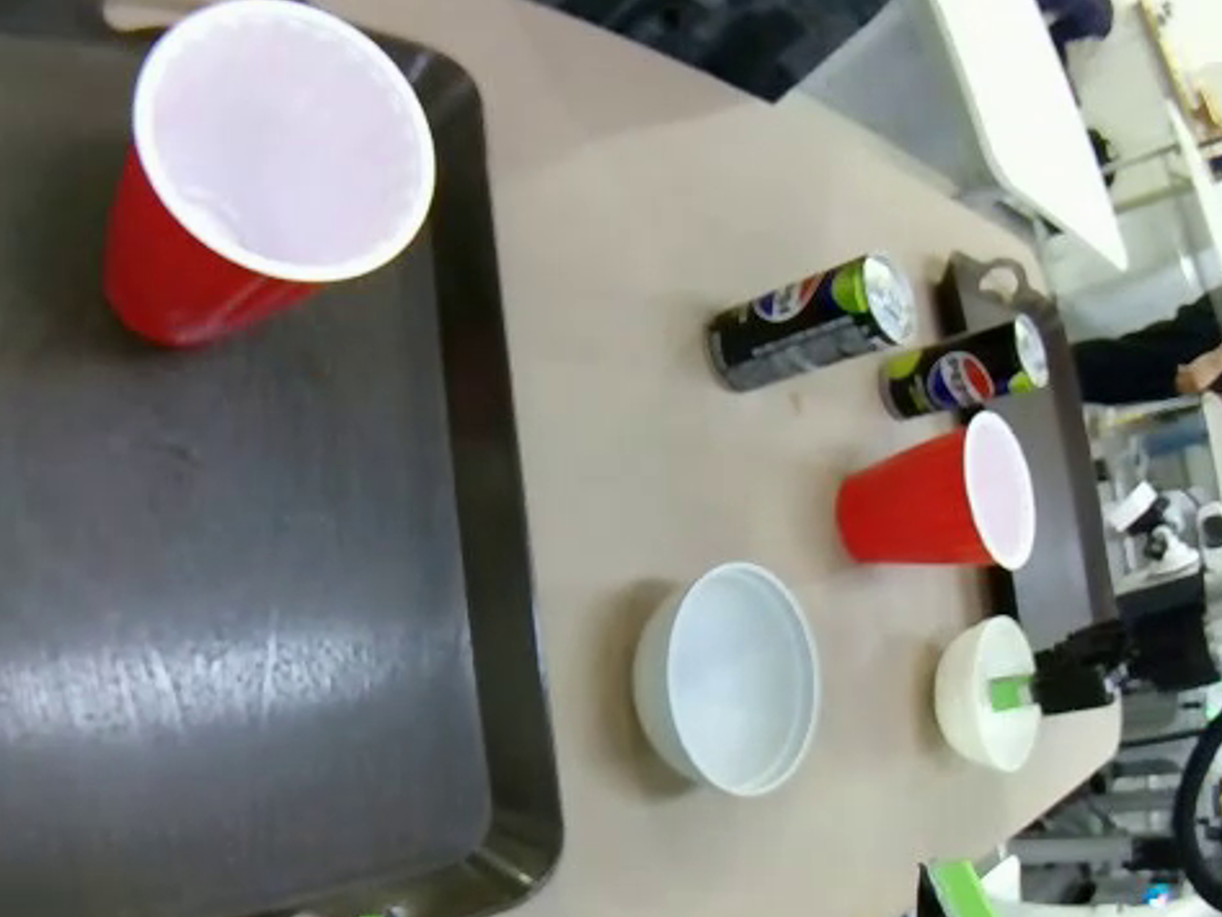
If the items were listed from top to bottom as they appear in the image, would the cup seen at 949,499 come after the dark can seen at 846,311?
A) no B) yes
B) yes
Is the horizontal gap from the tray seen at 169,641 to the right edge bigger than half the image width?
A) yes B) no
A) yes
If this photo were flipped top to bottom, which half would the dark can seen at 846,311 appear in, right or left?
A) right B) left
A) right
